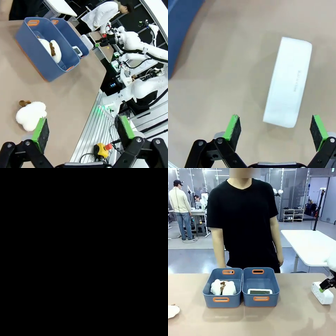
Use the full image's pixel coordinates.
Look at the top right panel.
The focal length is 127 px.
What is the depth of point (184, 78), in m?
0.253
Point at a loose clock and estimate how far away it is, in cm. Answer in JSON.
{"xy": [288, 82], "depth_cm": 17.6}
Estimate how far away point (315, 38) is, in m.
0.255
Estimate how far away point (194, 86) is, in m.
0.252
